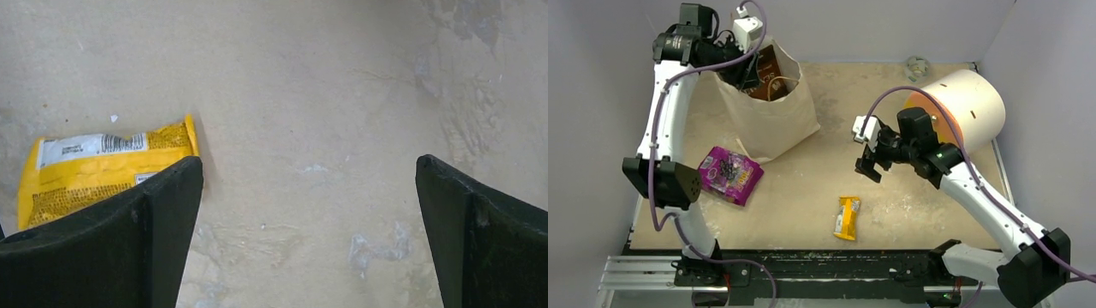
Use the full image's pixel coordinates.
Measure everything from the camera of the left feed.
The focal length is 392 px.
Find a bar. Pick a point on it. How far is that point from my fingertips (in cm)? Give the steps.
Where the fingertips would meet: at (308, 162), depth ~ 15.0 cm
Bar: at (96, 166), depth ~ 26.8 cm
Ahead = object depth - fingertip depth = 26.8 - 15.0 = 11.8 cm
Right of the fingertips ~ -14.7 cm
Down from the fingertips ~ 1.5 cm
Total distance = sqrt(ahead**2 + right**2 + down**2) = sqrt(11.8**2 + (-14.7)**2 + 1.5**2) = 18.9 cm
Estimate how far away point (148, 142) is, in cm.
28.1
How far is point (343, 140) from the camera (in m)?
0.334
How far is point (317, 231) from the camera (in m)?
0.325
